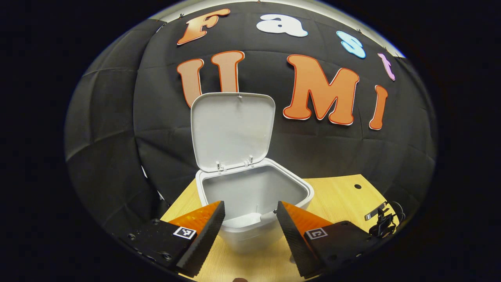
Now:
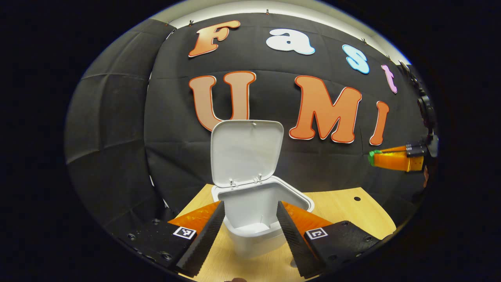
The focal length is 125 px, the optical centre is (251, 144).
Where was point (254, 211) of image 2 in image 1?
[247, 200]
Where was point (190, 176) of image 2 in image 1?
[183, 164]
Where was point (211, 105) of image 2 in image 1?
[199, 87]
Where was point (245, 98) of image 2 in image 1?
[234, 76]
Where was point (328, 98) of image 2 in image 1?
[324, 77]
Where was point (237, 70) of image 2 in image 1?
[225, 51]
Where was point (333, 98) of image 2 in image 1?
[329, 77]
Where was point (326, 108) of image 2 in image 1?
[322, 87]
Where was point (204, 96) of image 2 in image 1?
[192, 80]
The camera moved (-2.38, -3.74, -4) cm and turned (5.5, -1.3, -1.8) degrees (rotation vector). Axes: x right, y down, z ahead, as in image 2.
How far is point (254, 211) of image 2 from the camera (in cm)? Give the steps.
Match in image 1: (247, 200)
Lens distortion: too large to triangulate
Depth ≈ 46.4 cm
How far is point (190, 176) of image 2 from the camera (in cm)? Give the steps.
Match in image 1: (183, 164)
Lens distortion: too large to triangulate
Depth ≈ 72.5 cm
